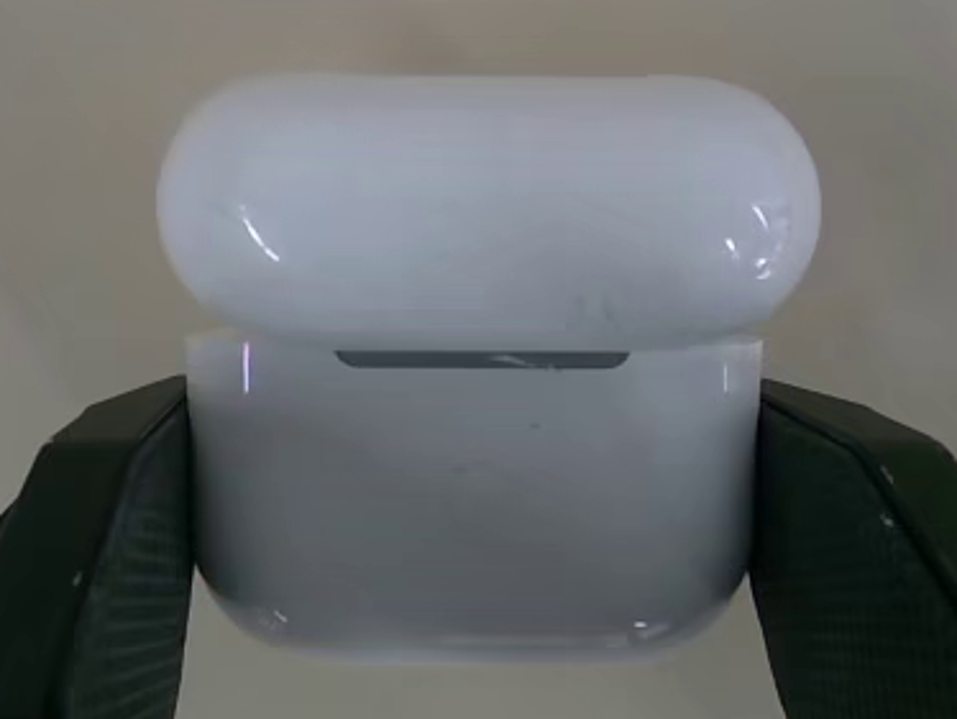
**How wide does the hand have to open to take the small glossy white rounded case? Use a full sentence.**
The real-world width of the small glossy white rounded case is close to 5 centimetres.

